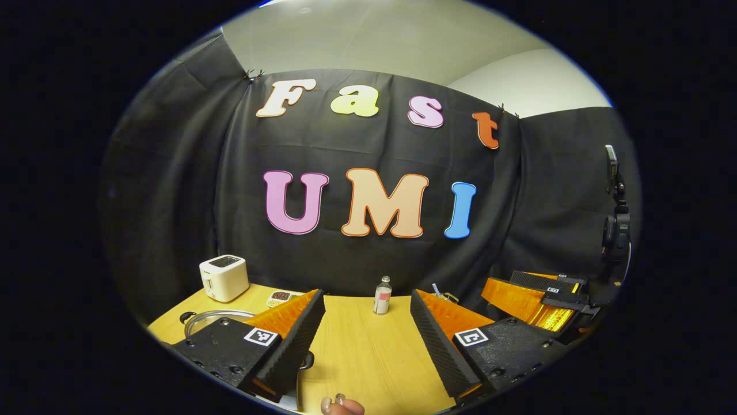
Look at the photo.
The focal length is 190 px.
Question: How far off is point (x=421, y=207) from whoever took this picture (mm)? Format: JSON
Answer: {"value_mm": 762}

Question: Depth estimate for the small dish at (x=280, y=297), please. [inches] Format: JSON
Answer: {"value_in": 23.4}

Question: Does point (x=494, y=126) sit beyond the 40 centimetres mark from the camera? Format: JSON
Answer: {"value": true}

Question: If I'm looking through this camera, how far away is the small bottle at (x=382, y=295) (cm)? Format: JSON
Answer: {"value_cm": 61.7}

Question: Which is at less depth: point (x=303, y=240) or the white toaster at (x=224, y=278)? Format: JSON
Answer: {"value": "white toaster at (x=224, y=278)"}

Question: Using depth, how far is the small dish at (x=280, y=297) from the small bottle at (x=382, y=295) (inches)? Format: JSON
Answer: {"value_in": 15.8}

